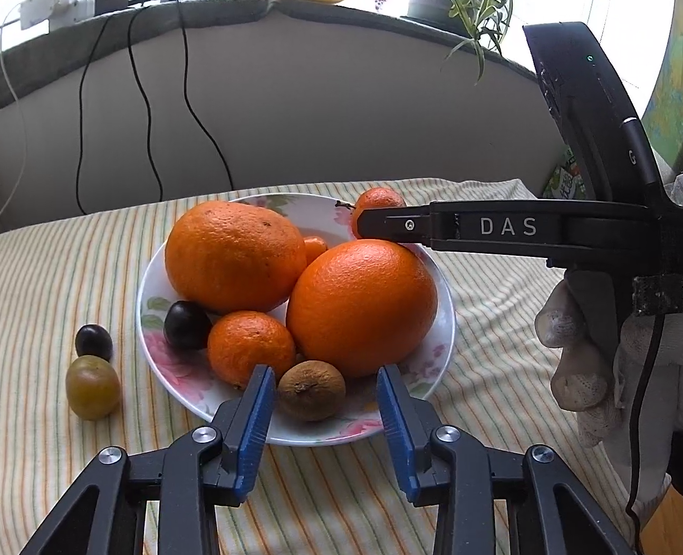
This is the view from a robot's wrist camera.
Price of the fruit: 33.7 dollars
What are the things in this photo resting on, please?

They are resting on a surface covered with a striped cloth.

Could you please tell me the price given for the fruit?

The price given for the fruit is 33.7 dollars.

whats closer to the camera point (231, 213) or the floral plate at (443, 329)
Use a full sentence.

Out of point (231, 213) and the floral plate at (443, 329), closest to the camera is point (231, 213).

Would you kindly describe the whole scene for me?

A floral plate holds several orange fruits, a dark round fruit and a brown round one, while a dark fruit and a greenish one lie on the striped cloth to the left. A gloved hand on the right holds a black device marked "DAS" that reaches over the plate, and black gripper jaws with blue tips are in the foreground. Behind them are a pale wall with hanging black cables and part of a green plant.

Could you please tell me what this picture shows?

The picture shows a plate of mostly orange fruit on a striped cloth, with dark gripper jaws in front and a gloved hand holding a black device on the right.

